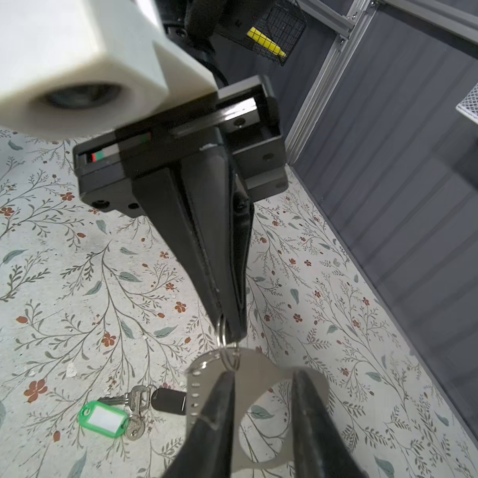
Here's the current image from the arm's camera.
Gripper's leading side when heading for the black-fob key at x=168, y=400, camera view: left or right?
Left

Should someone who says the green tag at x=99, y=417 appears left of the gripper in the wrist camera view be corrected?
No

